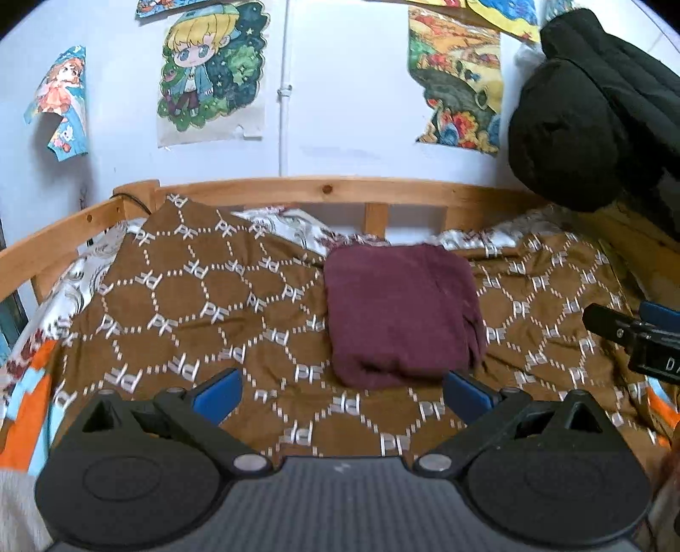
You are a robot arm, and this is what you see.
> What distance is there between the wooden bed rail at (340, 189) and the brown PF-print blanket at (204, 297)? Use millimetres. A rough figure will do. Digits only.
369
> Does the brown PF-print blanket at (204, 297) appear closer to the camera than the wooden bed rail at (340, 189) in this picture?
yes
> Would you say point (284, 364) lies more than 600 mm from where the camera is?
no
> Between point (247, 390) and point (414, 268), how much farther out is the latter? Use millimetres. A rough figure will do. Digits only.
140
